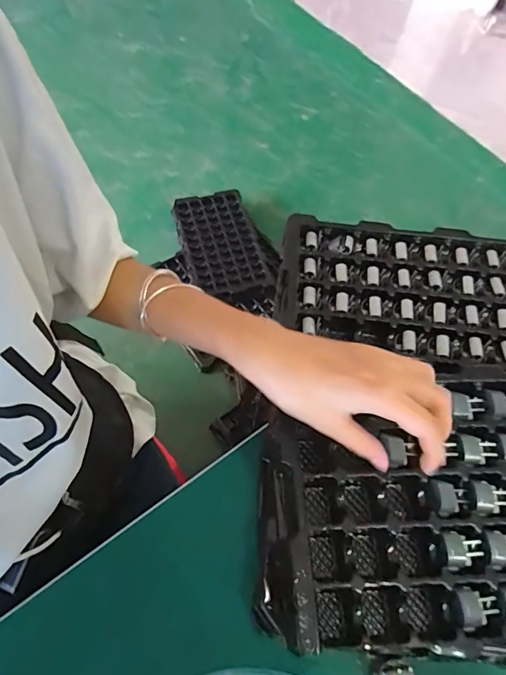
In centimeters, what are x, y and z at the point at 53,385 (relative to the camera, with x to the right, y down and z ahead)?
(-13.4, 3.2, 29.7)

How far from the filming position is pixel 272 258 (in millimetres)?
1393

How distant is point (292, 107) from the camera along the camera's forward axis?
72.83 inches

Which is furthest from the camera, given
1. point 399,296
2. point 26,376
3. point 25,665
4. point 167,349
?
point 167,349

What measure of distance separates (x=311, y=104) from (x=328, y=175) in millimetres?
476

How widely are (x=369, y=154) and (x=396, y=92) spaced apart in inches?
16.07

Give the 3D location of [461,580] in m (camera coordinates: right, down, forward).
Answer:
(0.145, 0.170, 0.319)

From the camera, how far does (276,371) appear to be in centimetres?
30.5

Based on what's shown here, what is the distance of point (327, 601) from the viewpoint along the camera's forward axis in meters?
0.325

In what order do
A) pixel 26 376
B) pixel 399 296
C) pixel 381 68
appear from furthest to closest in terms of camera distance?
pixel 381 68
pixel 399 296
pixel 26 376

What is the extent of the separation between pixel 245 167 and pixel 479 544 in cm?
153.8

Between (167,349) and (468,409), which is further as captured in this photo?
(167,349)

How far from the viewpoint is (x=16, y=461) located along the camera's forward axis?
12.09 inches

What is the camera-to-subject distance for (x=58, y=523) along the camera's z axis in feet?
1.245

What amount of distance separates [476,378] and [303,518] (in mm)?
193

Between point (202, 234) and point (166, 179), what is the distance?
31.2 centimetres

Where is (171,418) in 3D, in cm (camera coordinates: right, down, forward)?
(-20.9, 20.8, 114.8)

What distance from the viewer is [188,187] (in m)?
1.576

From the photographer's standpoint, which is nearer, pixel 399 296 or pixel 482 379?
pixel 482 379

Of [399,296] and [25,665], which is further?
[399,296]

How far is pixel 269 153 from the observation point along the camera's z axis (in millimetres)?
1736

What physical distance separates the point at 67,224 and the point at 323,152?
1628 mm

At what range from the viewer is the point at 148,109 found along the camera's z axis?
182.2cm
